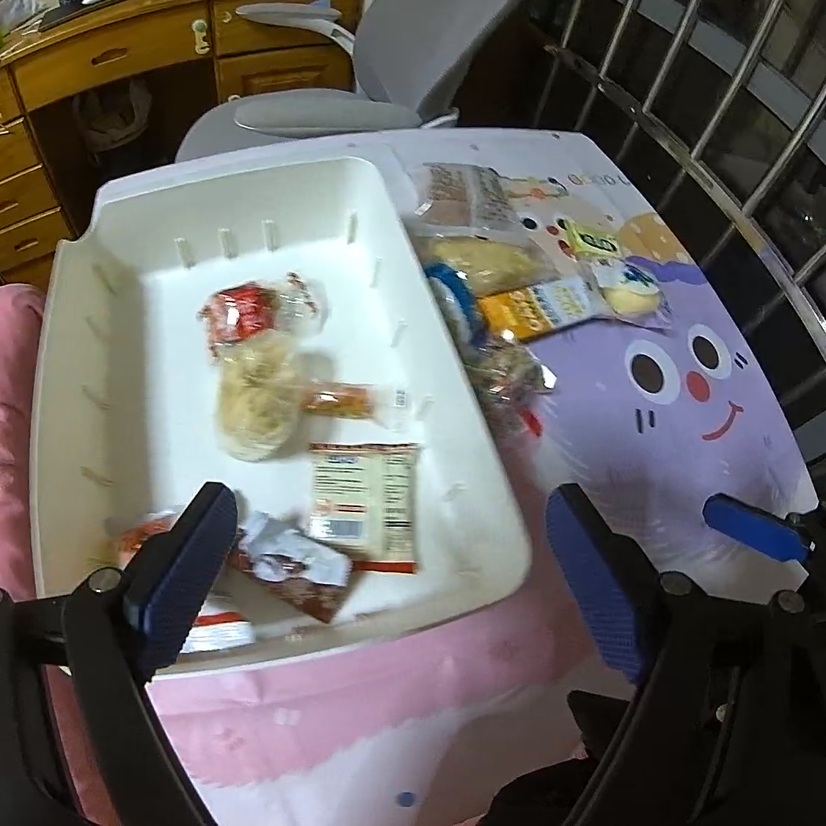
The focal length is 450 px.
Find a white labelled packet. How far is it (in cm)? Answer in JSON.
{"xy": [367, 496], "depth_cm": 27.3}
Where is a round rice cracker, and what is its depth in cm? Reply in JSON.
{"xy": [251, 409], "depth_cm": 26.0}
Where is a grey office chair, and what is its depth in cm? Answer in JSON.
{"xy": [425, 41], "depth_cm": 57.2}
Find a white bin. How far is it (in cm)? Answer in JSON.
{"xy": [94, 341], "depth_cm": 29.5}
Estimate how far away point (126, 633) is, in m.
0.06
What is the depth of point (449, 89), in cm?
57.1
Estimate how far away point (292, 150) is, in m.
0.46
